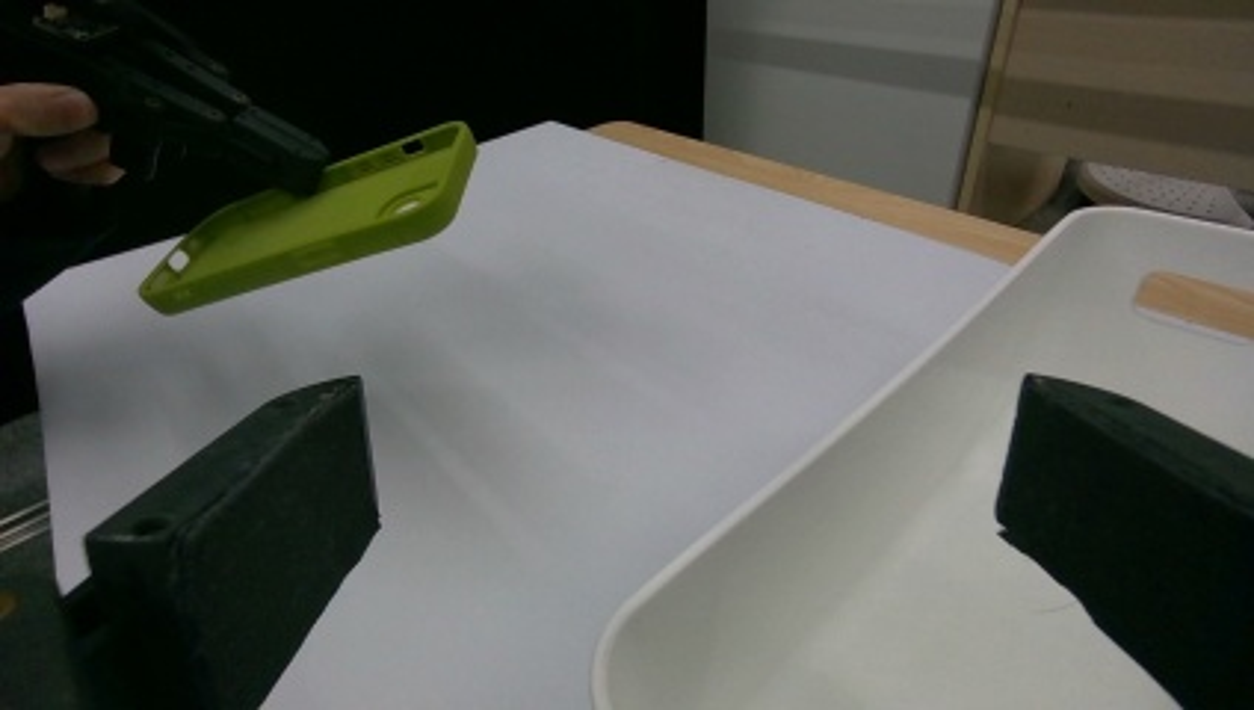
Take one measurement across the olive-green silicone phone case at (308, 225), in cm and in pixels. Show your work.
True size: about 15.7 cm
Edge pixels: (143, 284), (469, 169)
Size in the image = sqrt((469 - 143)^2 + (284 - 169)^2) = 346 px
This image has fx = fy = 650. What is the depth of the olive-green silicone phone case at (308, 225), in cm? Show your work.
Depth = focal length * true size / size in the image = 650 * 15.7 / 346 = 29.5 cm
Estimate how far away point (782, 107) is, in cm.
168.5
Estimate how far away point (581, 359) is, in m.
0.360
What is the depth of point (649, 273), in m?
0.433
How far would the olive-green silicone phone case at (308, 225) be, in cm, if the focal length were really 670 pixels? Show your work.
Depth = focal length * true size / size in the image = 670 * 15.7 / 346 = 30.4 cm
